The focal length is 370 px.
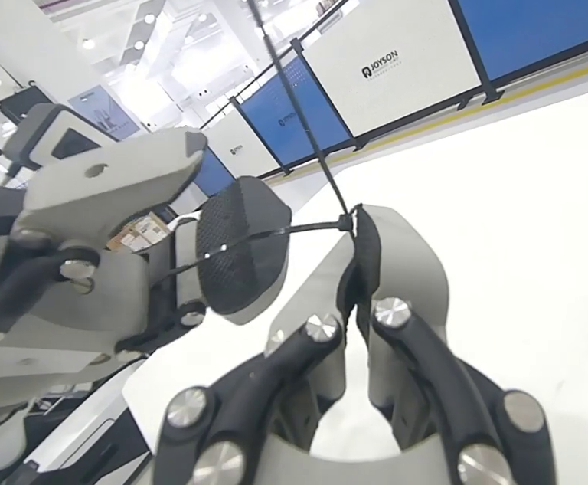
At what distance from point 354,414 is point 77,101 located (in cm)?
581.1

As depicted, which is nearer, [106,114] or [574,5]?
[574,5]

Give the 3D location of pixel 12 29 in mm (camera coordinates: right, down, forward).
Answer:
(-3288, -2578, 4843)

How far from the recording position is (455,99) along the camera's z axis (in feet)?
7.864

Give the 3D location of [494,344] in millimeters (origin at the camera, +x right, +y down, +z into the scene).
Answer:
(137, 69, 211)

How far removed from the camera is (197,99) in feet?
23.744

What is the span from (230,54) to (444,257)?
787.2cm

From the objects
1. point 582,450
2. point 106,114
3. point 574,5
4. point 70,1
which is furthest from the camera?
point 70,1

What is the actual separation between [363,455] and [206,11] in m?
8.179

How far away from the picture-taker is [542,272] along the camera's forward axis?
22.7cm

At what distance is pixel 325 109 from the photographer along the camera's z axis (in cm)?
325.7

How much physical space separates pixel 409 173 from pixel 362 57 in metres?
2.547

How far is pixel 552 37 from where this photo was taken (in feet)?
5.734

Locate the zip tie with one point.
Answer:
(344, 225)

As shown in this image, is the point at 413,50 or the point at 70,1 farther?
the point at 70,1

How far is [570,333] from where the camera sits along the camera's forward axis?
18.1cm

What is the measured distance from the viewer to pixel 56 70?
4982 millimetres

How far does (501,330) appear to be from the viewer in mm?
215
